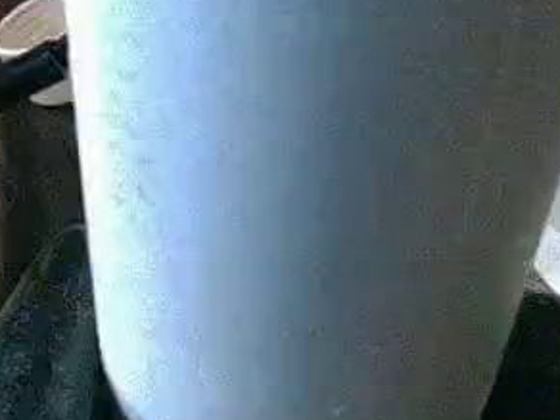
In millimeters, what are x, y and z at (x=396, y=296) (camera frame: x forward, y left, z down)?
(56, -8, 6)

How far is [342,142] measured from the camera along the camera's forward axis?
0.05 meters

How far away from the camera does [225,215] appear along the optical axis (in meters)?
0.05

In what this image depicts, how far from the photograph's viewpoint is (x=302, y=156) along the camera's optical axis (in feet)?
0.16

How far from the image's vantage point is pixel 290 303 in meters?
0.06

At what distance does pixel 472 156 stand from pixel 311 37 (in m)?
0.01

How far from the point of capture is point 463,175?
0.169ft

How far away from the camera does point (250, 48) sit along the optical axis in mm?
46

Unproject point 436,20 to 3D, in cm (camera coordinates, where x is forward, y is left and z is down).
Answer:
(4.5, -0.9, -1.1)

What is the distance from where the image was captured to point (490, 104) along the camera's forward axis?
4.9 centimetres

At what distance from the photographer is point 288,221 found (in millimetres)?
52

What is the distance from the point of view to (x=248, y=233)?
5.3 centimetres

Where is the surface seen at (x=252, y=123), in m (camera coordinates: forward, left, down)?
(0.048, 0.002, -0.005)
